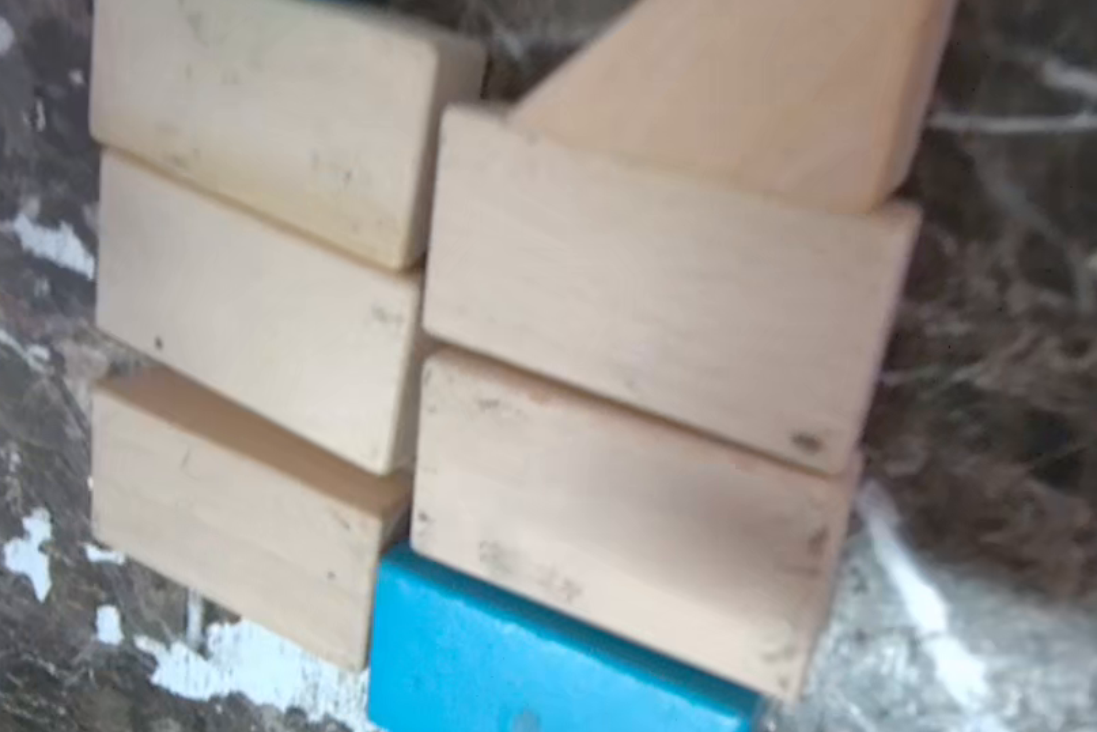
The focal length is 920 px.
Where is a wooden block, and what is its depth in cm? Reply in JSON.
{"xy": [437, 385], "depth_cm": 13.0}
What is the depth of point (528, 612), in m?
0.136
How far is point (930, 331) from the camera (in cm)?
11.5
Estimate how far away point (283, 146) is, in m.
0.131
